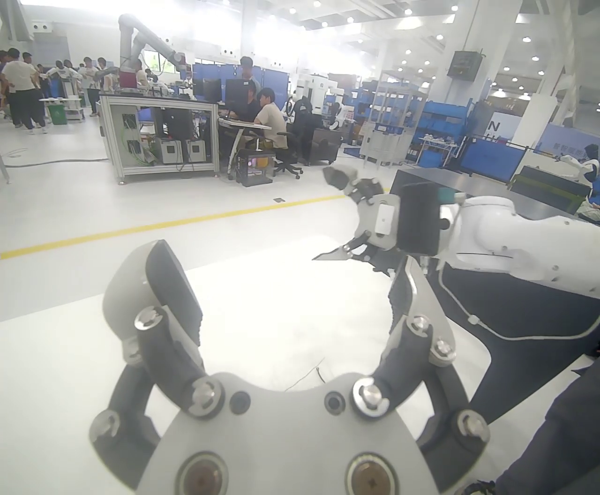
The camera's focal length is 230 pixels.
nearer item, the point at (60, 80) vs the point at (62, 200): point at (62, 200)
greater camera distance (the point at (362, 168), the point at (459, 258)): point at (362, 168)
camera depth of the point at (247, 372) (m): 0.39
